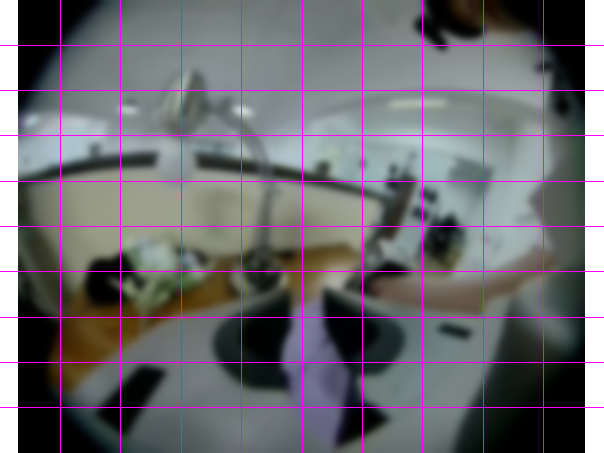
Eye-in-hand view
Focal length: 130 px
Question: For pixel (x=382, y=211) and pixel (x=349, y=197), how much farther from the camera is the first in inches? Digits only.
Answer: 18.6

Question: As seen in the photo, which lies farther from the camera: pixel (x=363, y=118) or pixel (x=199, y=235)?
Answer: pixel (x=363, y=118)

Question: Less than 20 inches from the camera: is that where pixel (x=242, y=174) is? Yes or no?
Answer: Yes

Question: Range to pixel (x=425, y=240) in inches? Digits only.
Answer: 126.5

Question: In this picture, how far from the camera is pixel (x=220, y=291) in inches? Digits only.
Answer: 10.5

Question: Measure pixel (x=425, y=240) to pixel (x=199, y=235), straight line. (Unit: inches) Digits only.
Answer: 192.4

